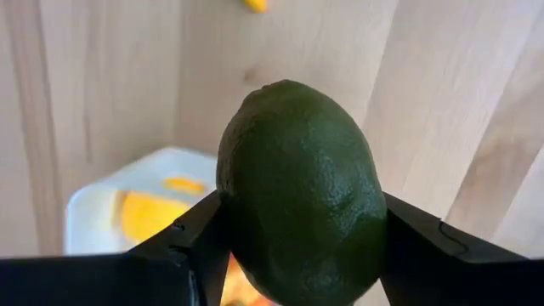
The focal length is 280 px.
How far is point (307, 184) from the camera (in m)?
0.073
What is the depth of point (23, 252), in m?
0.256
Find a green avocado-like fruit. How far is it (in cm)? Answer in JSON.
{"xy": [301, 195], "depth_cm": 7.3}
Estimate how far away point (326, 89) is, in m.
0.201
